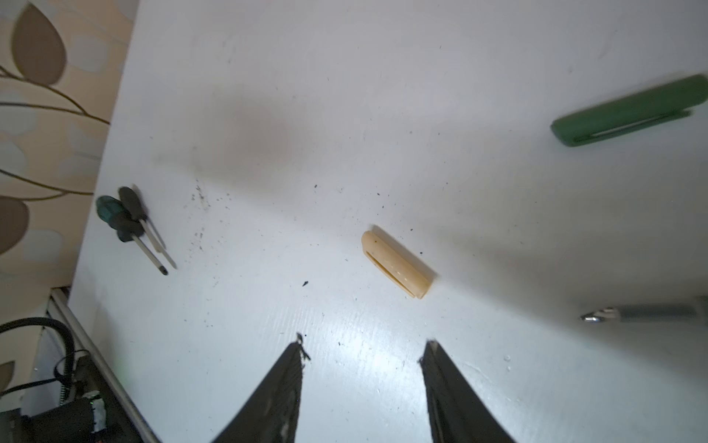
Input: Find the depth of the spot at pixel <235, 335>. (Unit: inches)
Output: It's roughly 9.8 inches from the lens.
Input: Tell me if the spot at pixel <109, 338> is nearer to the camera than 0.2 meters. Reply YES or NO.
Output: NO
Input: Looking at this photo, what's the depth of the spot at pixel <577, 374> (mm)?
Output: Depth: 131 millimeters.
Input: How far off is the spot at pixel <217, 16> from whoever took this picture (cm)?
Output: 32.4 centimeters or so.
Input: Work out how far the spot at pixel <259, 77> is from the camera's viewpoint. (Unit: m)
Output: 0.272 meters or so.
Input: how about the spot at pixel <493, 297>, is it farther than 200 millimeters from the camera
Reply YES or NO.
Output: NO
